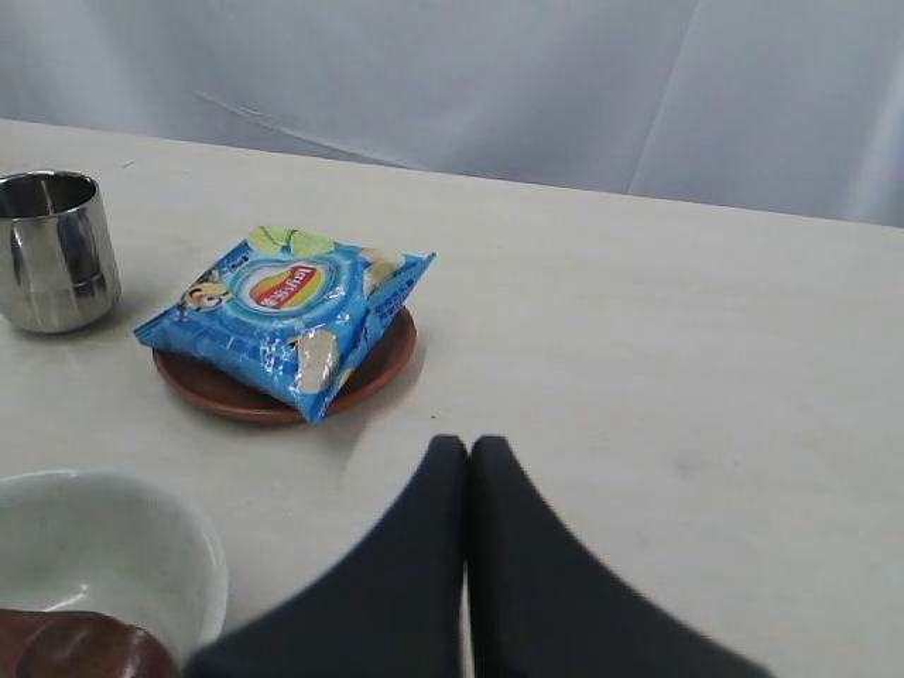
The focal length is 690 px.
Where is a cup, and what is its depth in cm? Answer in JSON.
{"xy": [58, 264], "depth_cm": 42.0}
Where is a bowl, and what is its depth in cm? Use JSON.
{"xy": [99, 540], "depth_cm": 28.3}
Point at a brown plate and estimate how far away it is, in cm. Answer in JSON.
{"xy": [195, 380], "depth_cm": 39.9}
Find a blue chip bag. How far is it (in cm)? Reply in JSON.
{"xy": [287, 314], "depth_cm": 39.2}
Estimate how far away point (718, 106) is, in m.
0.835
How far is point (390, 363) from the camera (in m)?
0.420
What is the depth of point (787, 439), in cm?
41.0
